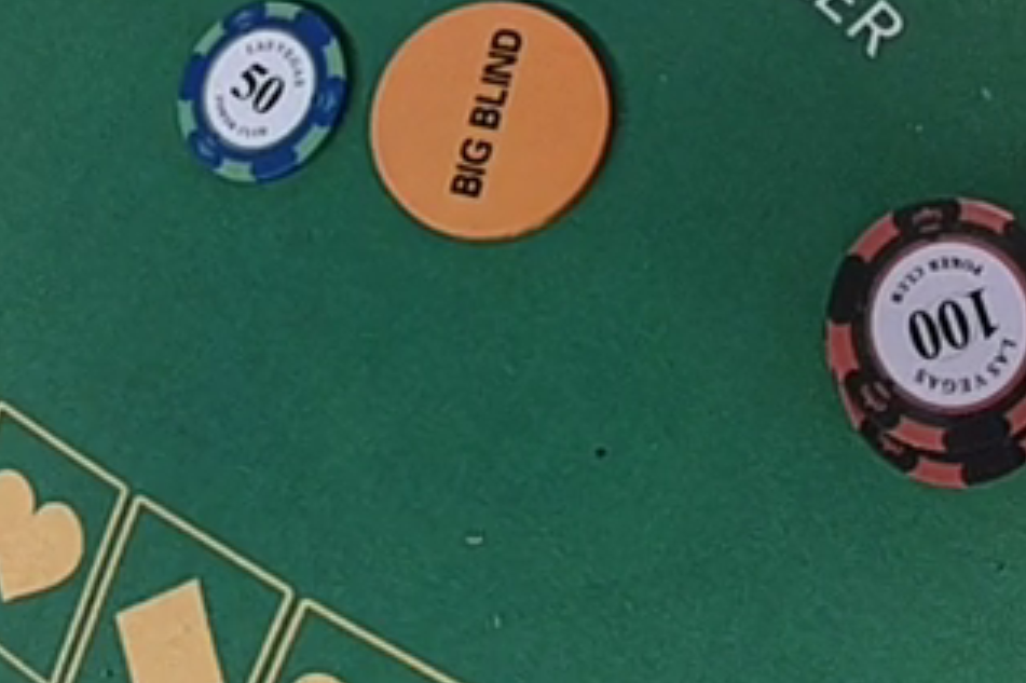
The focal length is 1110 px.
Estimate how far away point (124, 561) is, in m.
0.229
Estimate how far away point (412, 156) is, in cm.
21.7
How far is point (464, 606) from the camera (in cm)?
21.5
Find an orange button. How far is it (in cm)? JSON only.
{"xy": [490, 108], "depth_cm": 21.4}
